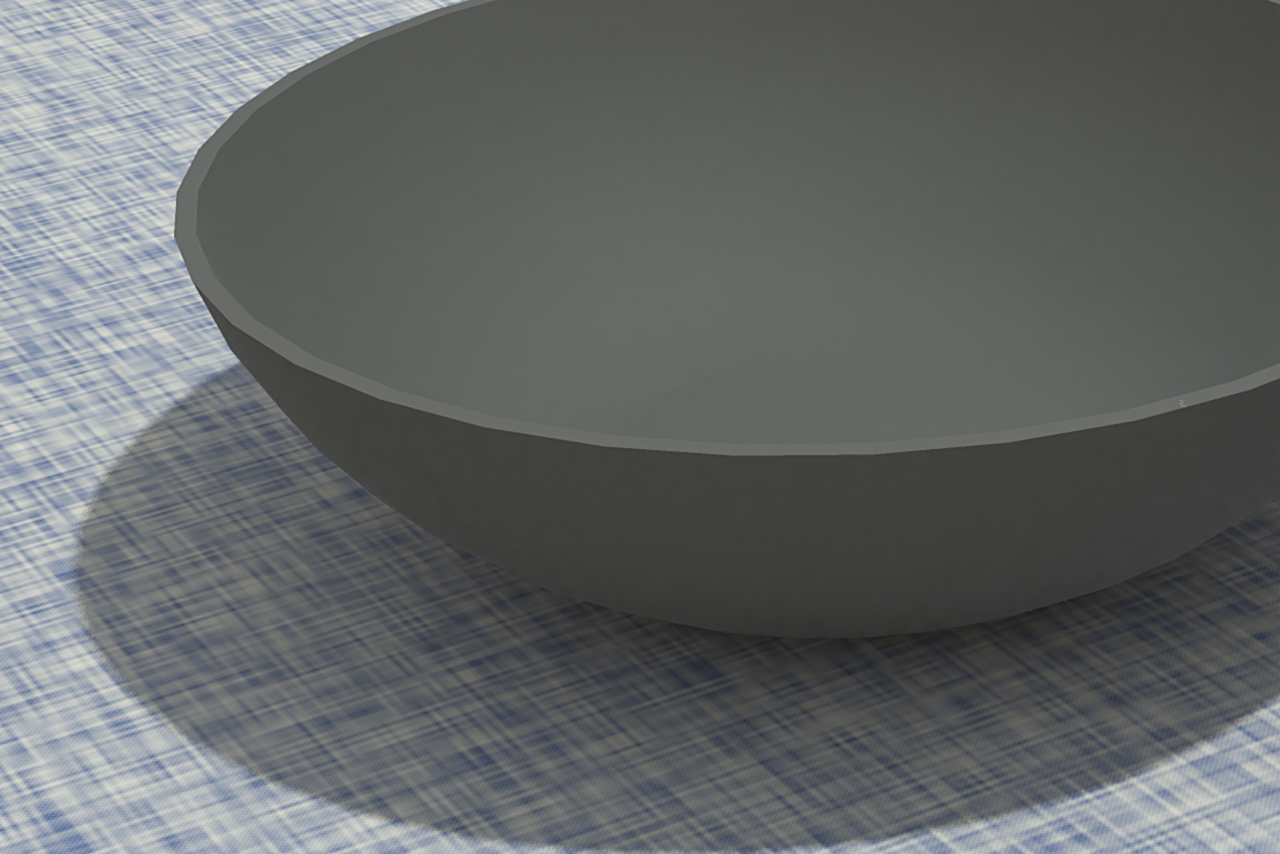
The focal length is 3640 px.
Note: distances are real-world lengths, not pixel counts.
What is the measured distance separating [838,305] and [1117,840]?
0.488 feet

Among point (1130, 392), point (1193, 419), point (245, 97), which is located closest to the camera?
point (1193, 419)

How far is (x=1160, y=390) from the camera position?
540 millimetres

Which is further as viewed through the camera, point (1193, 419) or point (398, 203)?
point (398, 203)

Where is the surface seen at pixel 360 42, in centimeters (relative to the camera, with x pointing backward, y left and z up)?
(-55.9, 4.3, 5.9)

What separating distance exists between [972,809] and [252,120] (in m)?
0.158

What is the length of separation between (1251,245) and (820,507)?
0.458ft

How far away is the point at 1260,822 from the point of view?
44.5cm

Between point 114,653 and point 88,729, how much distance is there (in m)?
0.020

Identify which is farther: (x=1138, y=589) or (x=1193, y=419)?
(x=1138, y=589)

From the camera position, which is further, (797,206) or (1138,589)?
(797,206)

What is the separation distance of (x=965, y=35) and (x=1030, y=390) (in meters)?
0.067

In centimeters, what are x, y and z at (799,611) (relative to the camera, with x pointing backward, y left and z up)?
(-45.5, -2.0, -2.3)

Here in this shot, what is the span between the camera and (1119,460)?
0.433 m

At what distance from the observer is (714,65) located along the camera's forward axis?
585mm

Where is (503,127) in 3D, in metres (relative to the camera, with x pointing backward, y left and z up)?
(-0.572, 0.021, 0.047)

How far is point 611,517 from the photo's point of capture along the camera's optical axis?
0.440 m

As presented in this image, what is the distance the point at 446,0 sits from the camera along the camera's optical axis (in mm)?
730

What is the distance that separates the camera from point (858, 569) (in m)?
0.442

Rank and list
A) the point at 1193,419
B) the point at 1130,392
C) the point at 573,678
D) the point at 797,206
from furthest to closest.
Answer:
the point at 797,206 > the point at 1130,392 > the point at 573,678 > the point at 1193,419

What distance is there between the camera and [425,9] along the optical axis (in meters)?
0.726

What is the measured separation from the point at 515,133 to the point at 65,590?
10.9 centimetres

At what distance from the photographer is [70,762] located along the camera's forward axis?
1.550 ft
